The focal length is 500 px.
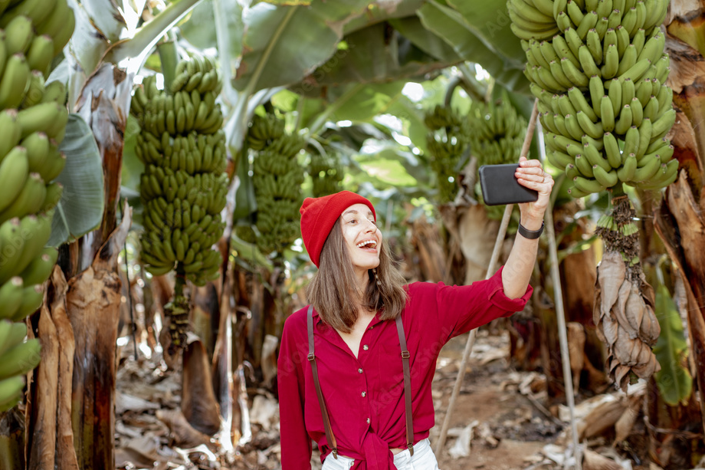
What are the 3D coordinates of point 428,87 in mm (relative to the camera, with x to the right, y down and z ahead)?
(1210, -2347, 7871)

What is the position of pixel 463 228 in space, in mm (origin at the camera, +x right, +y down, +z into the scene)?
(930, -58, 4158)

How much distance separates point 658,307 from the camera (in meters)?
2.76

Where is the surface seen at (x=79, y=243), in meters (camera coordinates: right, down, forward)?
(-1.11, 0.03, 2.01)

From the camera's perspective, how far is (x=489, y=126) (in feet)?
12.4

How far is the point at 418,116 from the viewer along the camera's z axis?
17.3 feet

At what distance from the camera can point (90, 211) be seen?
1.75m

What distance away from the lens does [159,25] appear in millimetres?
2424

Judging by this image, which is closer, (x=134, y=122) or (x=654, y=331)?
(x=654, y=331)

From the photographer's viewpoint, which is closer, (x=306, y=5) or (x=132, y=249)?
(x=306, y=5)

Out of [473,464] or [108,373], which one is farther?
[473,464]

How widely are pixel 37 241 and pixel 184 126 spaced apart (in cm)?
178

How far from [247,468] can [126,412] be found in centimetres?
159

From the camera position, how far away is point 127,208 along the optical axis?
2.22 m

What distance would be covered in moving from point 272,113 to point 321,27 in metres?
1.06

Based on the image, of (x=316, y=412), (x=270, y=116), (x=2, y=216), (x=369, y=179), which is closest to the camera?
(x=2, y=216)

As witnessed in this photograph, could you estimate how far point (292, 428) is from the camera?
5.02 ft

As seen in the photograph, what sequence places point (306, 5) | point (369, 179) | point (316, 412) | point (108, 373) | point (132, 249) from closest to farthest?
1. point (316, 412)
2. point (108, 373)
3. point (306, 5)
4. point (369, 179)
5. point (132, 249)

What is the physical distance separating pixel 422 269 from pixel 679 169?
7.35m

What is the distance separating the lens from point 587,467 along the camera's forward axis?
280 cm

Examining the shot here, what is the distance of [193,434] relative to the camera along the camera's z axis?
3.17 metres

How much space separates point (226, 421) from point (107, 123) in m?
2.19

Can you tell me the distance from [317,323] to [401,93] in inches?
139
